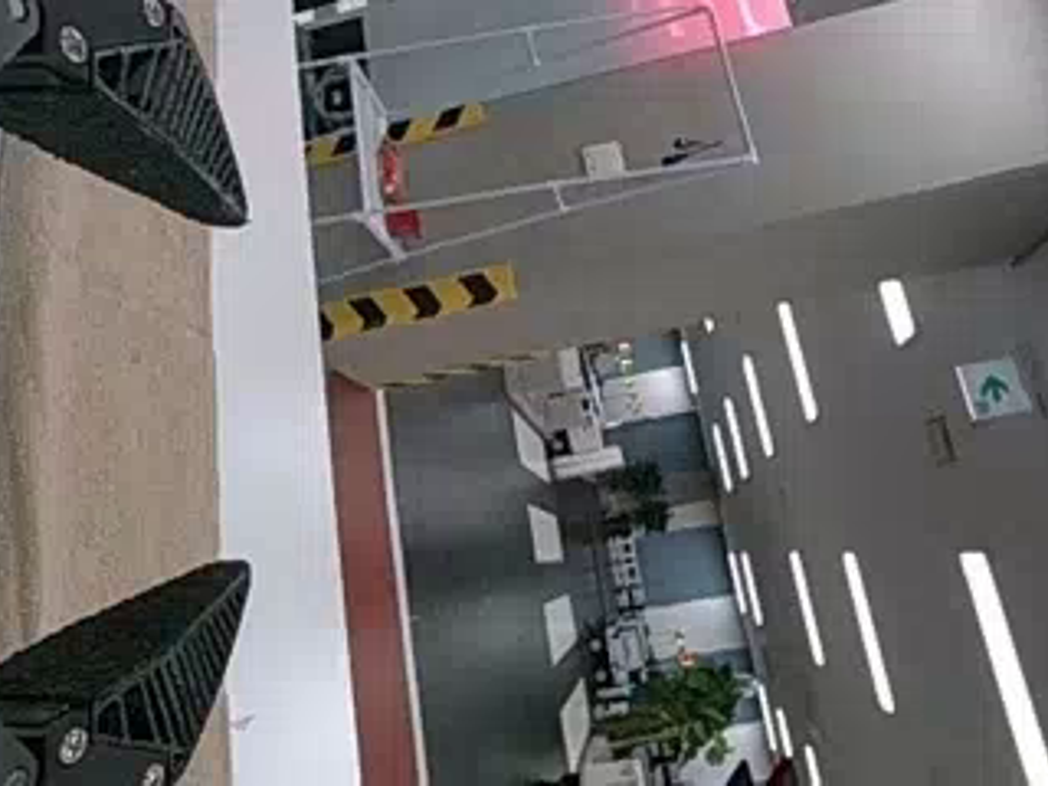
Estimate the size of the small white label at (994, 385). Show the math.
Real size: about 23.5 cm
Opposite edges: (989, 360), (1001, 418)
Size in the image = sqrt((1001 - 989)^2 + (418 - 360)^2) = 59 px
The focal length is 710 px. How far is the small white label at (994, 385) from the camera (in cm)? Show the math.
Depth = focal length * real size / size in the image = 710 * 23.5 / 59 = 282.8 cm
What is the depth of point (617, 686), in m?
8.75
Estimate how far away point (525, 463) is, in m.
7.14
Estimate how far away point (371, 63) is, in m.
2.55
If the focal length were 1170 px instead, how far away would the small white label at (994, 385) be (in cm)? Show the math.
Depth = focal length * real size / size in the image = 1170 * 23.5 / 59 = 466.0 cm
